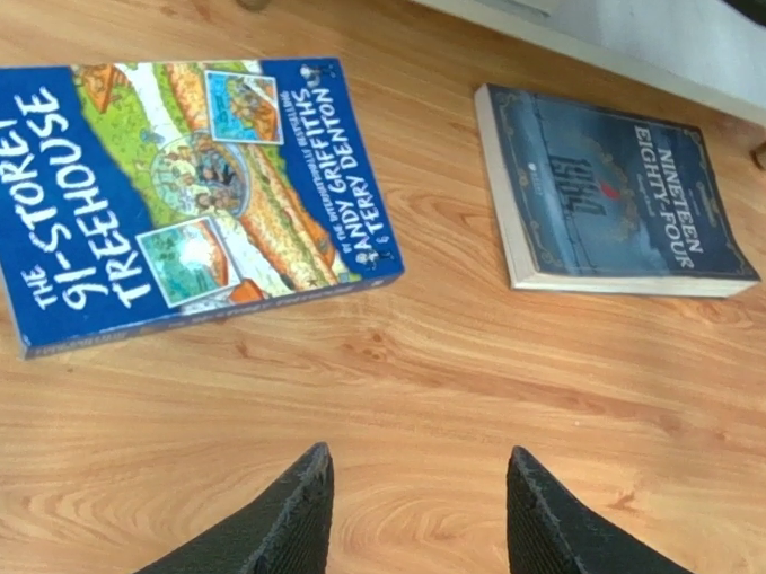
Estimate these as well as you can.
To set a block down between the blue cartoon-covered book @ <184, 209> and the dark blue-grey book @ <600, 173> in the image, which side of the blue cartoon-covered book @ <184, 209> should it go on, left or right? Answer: right
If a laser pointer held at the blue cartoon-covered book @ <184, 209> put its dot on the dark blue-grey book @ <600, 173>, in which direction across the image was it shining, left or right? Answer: right
